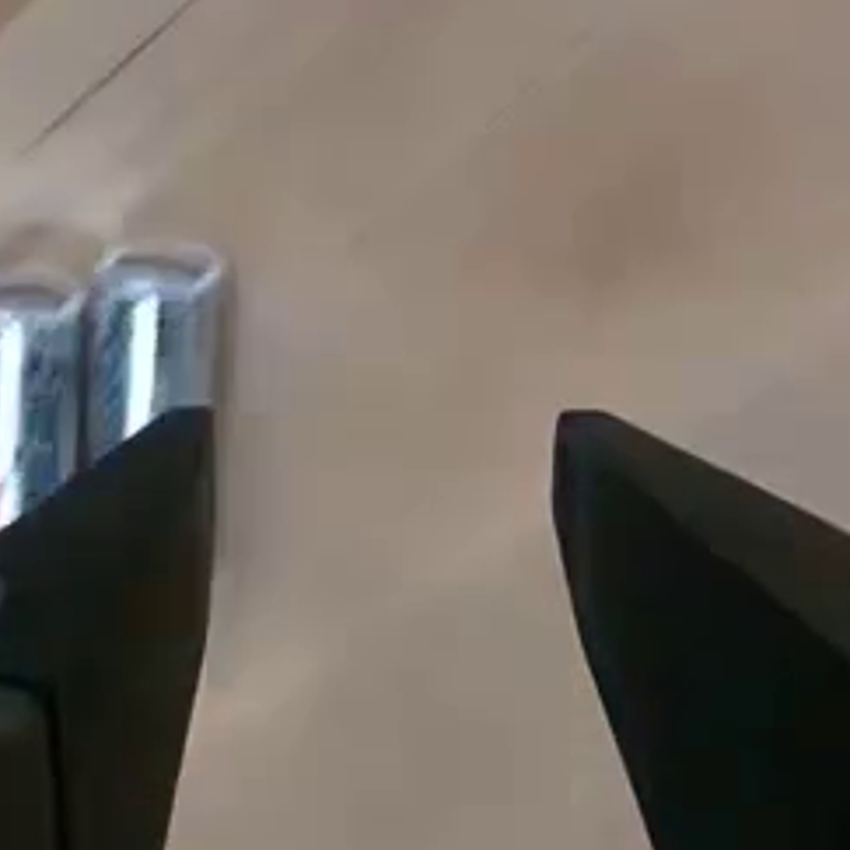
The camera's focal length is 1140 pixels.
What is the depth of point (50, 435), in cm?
13.0
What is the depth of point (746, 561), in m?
0.073
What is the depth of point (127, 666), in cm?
7.2
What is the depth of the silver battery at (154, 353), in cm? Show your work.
Actual size ~ 1.5 cm
Opposite edges: (89, 353), (218, 353)
Size in the image = 218 - 89 = 129 px
Depth = focal length * actual size / size in the image = 1140 * 1.5 / 129 = 13.3 cm
